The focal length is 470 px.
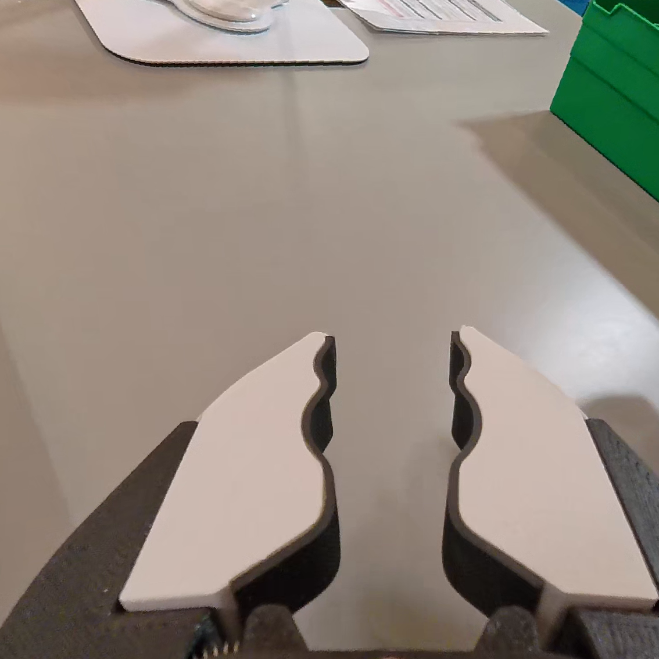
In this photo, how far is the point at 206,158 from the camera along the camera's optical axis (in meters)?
0.325

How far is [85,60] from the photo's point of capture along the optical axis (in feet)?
1.221

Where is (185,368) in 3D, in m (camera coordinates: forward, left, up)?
(0.223, 0.062, -0.020)

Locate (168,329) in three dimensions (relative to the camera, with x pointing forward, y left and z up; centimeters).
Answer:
(23.5, 7.2, -0.2)

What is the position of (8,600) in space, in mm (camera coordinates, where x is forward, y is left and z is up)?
(159, 100, -88)

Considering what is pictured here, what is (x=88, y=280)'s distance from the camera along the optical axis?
0.248 metres

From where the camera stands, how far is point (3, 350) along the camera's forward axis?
21.8 cm

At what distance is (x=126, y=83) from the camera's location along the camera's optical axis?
0.364 metres

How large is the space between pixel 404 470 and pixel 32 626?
6.27 inches

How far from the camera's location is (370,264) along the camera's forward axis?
28.6 cm

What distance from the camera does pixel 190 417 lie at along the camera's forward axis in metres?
0.208

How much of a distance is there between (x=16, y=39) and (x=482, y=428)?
1.403 ft

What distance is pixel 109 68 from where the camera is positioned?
371mm

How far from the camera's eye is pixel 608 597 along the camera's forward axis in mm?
54
